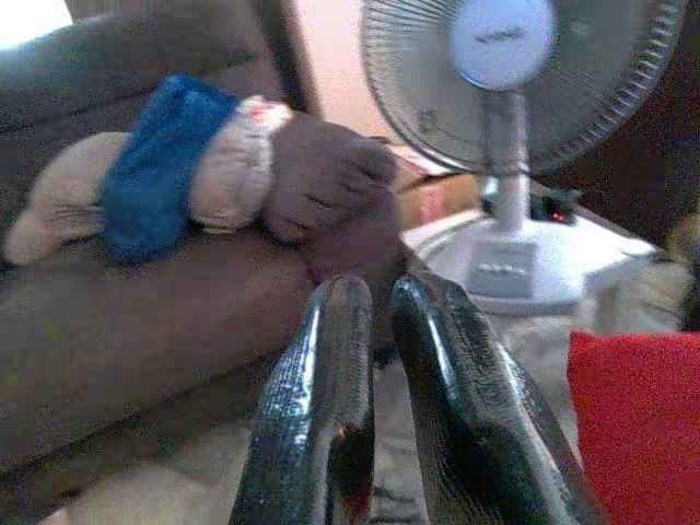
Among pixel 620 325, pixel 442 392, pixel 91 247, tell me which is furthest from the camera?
pixel 91 247

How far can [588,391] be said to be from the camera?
1.406 ft

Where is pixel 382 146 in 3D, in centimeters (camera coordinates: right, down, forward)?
(5.8, -21.9, 84.4)

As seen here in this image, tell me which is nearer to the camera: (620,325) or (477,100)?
(477,100)

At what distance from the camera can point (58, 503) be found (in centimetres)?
88.8

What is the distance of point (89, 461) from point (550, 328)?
1027 mm

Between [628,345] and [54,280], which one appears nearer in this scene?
[628,345]

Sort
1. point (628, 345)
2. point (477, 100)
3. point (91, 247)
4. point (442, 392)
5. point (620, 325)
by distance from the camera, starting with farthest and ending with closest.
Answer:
point (91, 247), point (620, 325), point (477, 100), point (628, 345), point (442, 392)

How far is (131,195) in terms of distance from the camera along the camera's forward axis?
81.5 centimetres

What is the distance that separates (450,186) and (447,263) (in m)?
0.279

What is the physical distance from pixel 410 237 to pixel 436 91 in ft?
1.329

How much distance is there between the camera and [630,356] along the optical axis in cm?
39.8

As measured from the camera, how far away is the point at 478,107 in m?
0.551

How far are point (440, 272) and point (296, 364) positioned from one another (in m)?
0.709

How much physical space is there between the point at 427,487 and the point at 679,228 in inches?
51.77

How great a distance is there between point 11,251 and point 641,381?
1.185 meters

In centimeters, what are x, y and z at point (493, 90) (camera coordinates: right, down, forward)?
(15.6, -18.8, 48.6)

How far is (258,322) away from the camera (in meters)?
0.849

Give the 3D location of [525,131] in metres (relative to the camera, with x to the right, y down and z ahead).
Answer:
(0.221, -0.164, 0.559)

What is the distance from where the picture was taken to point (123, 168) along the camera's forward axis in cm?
83.6

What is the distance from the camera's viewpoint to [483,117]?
0.556m

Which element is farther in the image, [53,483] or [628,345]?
[53,483]

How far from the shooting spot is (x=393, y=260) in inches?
36.25
